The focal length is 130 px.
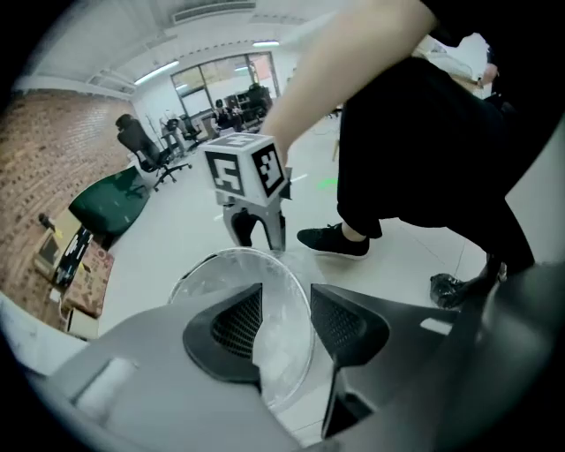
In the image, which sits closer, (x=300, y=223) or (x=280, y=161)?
(x=280, y=161)

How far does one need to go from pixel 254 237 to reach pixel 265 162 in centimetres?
51.1

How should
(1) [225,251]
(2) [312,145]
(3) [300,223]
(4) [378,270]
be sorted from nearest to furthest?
(1) [225,251] < (4) [378,270] < (3) [300,223] < (2) [312,145]

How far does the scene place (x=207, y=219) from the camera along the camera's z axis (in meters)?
0.79

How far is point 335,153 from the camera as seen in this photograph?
97.8cm

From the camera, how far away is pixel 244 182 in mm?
138

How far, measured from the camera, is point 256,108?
2.94m

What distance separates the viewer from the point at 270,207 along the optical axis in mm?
192

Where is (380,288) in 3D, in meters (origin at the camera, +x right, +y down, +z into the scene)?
(0.328, 0.231, 0.375)

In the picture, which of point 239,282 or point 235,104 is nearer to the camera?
point 239,282

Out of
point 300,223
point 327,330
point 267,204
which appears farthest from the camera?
point 300,223

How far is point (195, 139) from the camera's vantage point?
10.526ft

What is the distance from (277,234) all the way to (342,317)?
160 mm

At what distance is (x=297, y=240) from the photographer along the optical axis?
56.9 cm

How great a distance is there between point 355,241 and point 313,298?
385mm

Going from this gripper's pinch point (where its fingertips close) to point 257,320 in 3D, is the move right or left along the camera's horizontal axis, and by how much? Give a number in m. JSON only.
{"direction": "left", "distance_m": 0.029}

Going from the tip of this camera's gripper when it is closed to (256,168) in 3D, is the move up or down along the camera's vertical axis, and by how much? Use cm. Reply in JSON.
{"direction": "up", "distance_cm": 10.8}

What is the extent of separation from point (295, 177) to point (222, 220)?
0.58 meters

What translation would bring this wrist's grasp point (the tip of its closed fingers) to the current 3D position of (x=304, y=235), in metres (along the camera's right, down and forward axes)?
(0.065, 0.001, 0.414)

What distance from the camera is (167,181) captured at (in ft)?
5.62

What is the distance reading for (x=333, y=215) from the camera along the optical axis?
633mm

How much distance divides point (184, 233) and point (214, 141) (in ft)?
2.76

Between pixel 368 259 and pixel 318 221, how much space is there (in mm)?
277

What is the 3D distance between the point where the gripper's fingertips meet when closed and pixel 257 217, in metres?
0.12

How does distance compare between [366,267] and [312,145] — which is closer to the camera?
[366,267]

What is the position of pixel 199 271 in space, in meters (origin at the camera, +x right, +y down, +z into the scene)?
(-0.161, 0.093, 0.214)

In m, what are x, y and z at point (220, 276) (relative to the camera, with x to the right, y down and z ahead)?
(-0.127, 0.107, 0.232)
